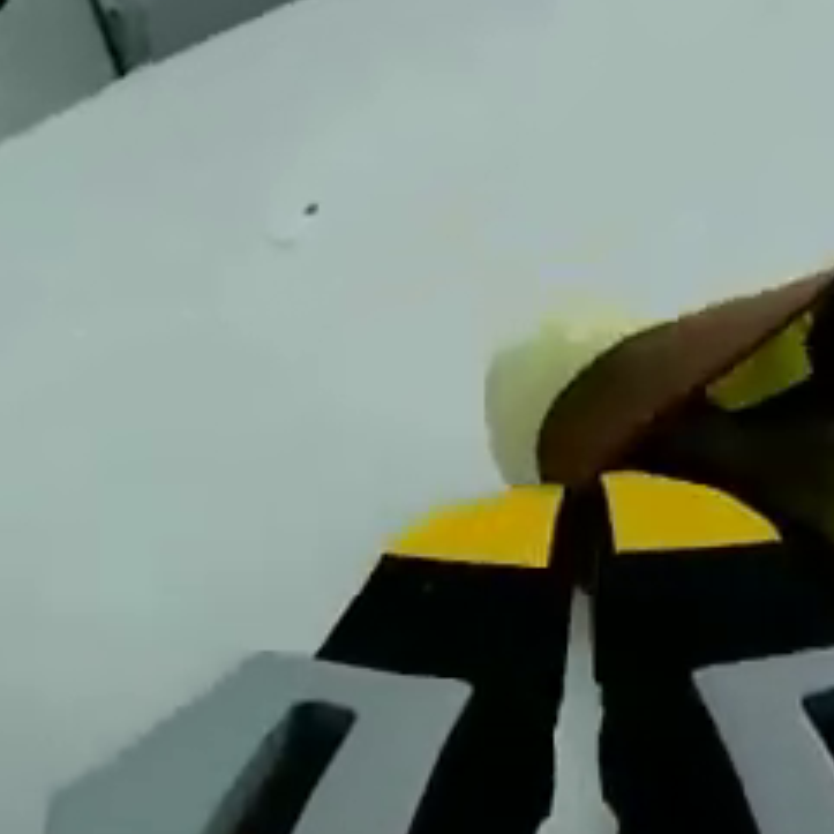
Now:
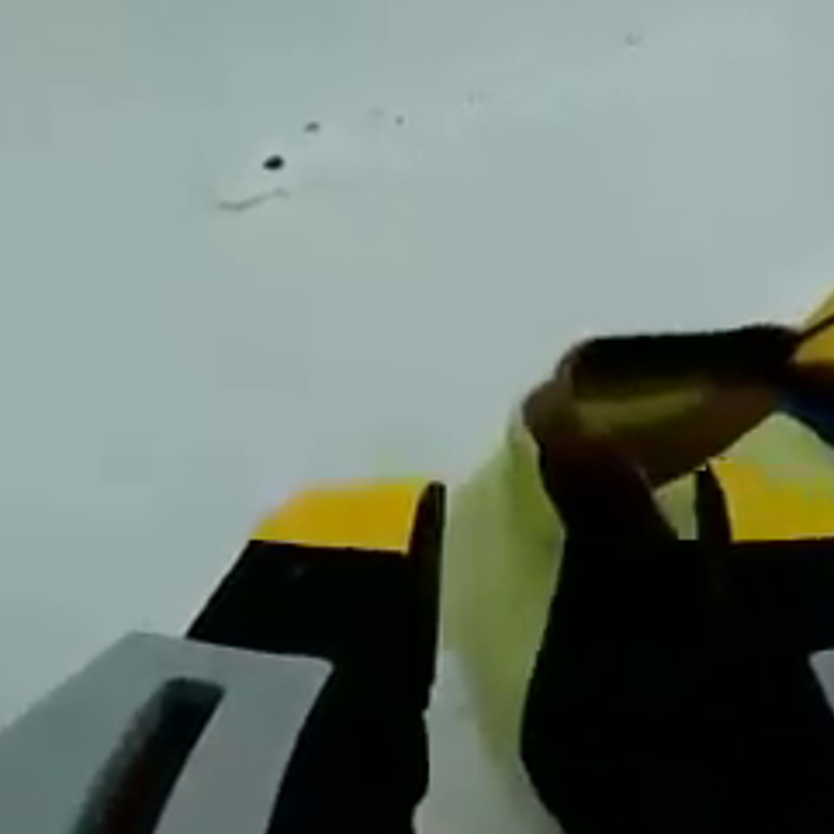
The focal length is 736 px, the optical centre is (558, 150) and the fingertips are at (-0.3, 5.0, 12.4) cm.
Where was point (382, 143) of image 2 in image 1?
[392, 202]
